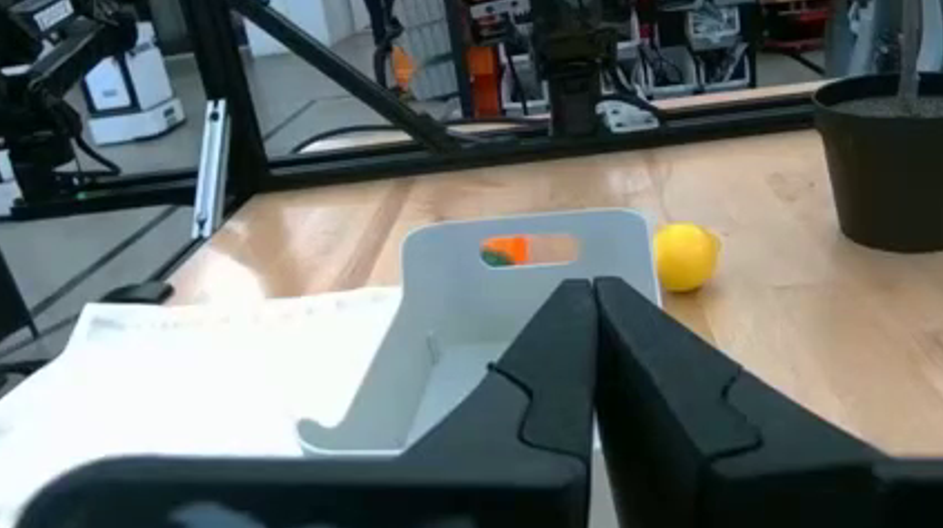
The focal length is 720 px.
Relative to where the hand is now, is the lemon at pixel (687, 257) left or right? right
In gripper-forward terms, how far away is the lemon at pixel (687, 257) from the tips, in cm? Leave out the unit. 30.9
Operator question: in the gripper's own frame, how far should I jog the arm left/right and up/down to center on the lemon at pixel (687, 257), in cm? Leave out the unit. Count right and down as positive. [9.4, 14.5]
